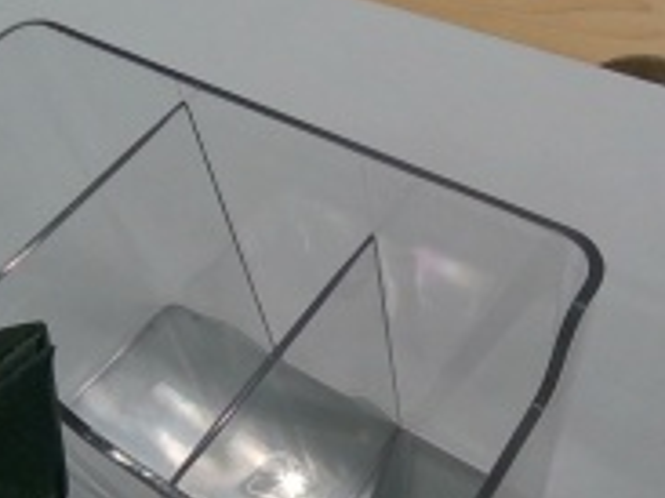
What's the z-distance of pixel 154,285 from the camera in cm?

~16.7 centimetres

Say which is nearer to the lens: pixel 565,52 or pixel 256,285.

pixel 256,285

How far does pixel 317,285 sit from pixel 256,285 in cm?

~2.3 centimetres

Does pixel 317,285 or pixel 532,5 sit farther from the camera?

pixel 532,5

